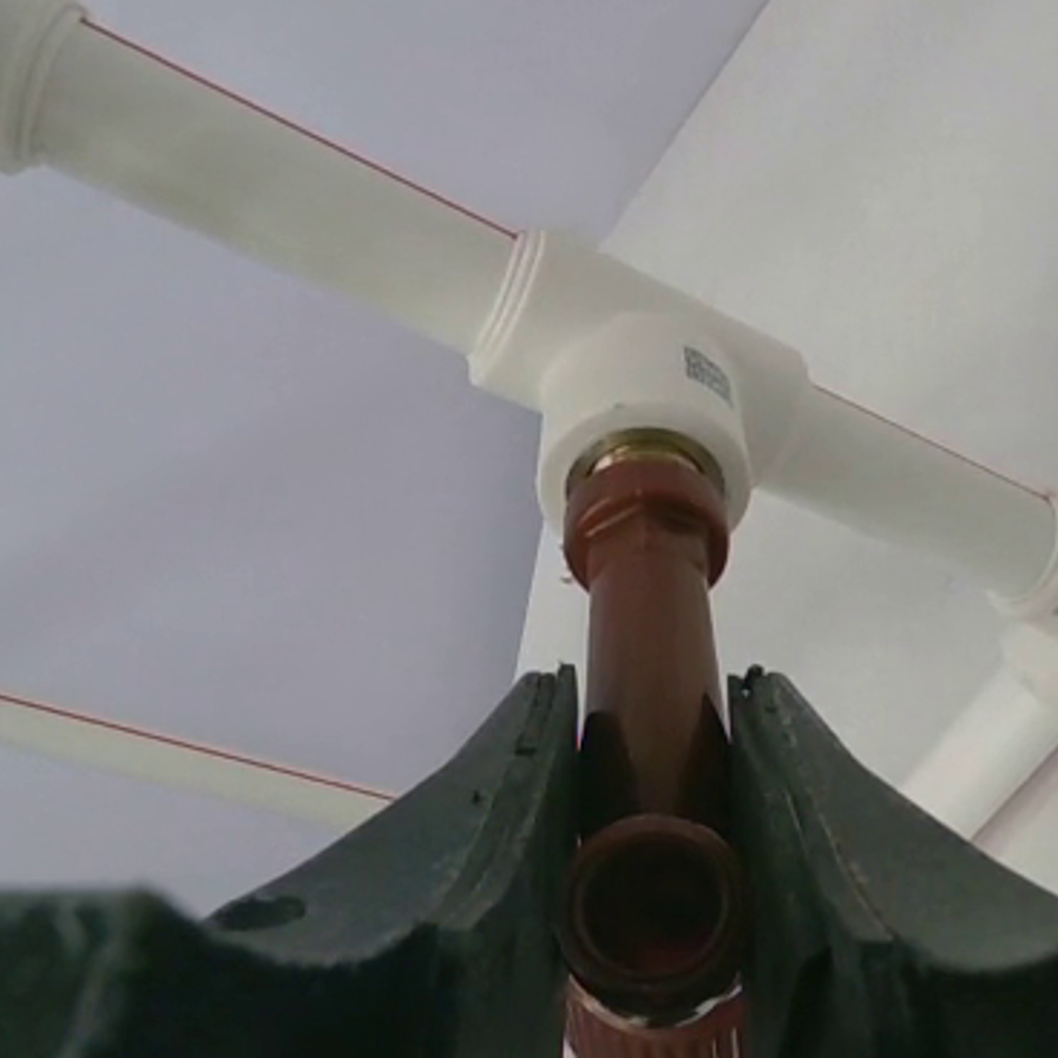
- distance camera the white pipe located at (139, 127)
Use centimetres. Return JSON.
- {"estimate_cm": 18.2}
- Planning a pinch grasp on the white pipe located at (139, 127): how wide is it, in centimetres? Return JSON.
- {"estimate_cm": 2.3}
